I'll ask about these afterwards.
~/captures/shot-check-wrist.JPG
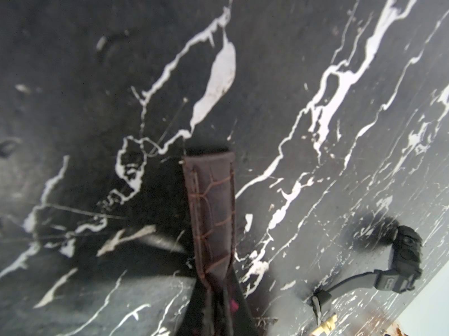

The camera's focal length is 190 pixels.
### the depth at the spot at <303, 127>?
about 3.2 inches

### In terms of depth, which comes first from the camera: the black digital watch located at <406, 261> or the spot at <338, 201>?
the spot at <338, 201>

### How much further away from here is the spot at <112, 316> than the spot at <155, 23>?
about 1.3 inches

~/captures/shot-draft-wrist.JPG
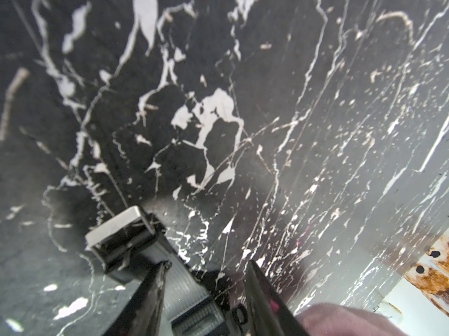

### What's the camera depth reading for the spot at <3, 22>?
about 1.5 inches

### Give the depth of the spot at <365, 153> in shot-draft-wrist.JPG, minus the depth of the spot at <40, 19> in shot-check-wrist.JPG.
4.5 inches

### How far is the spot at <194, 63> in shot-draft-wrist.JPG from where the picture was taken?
about 2.3 inches

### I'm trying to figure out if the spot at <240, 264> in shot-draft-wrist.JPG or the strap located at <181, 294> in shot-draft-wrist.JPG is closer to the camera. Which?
the strap located at <181, 294> in shot-draft-wrist.JPG

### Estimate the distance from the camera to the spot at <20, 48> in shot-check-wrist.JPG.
about 1.4 inches

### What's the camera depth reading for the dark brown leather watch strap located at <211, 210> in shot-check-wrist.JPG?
about 2.8 inches

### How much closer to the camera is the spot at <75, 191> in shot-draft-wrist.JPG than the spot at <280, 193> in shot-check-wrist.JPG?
1.5 inches

